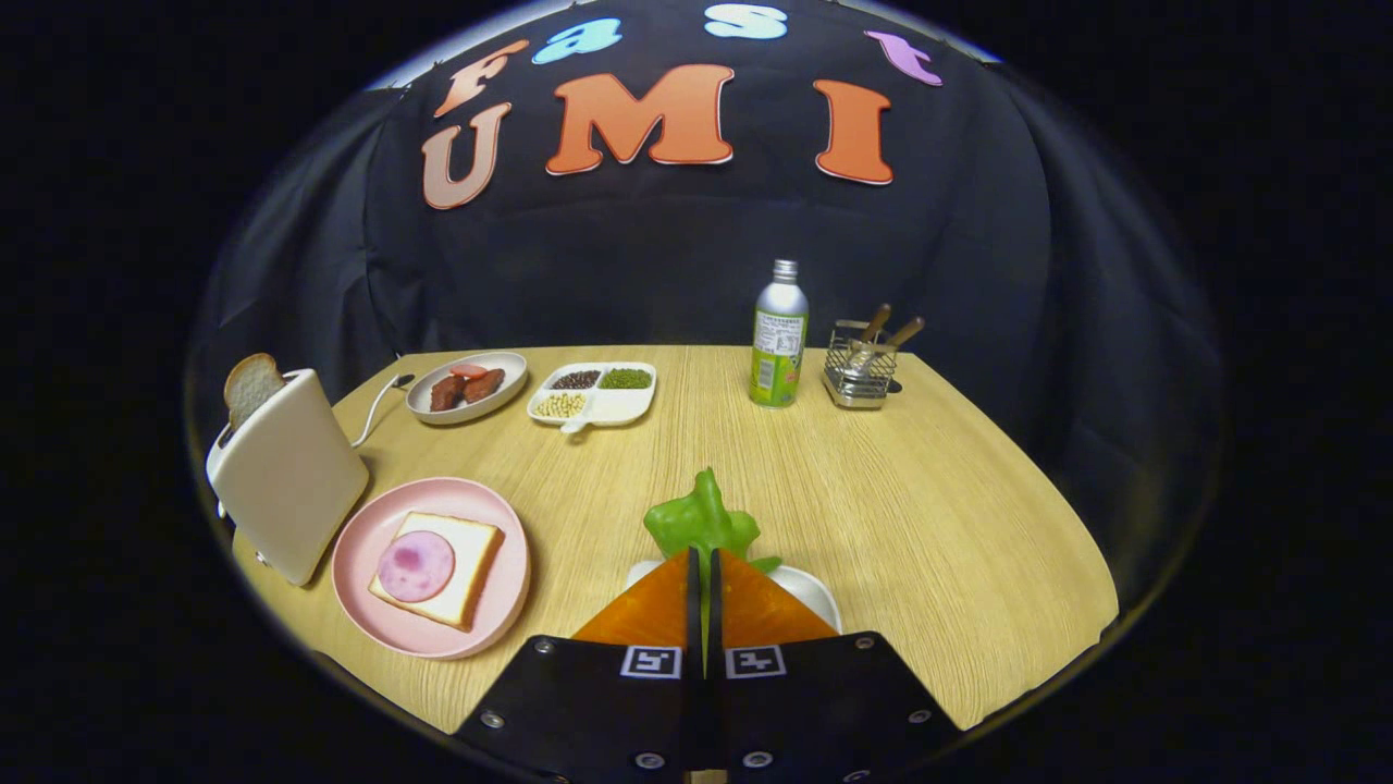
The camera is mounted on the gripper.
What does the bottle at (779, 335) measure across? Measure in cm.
My estimate is 6.3 cm.
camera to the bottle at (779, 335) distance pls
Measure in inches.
Maybe 15.7 in.
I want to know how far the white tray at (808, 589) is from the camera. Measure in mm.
Somewhere near 201 mm.
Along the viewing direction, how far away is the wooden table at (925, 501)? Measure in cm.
That's 29.0 cm.
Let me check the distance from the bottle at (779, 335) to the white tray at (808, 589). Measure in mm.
About 306 mm, straight-line.
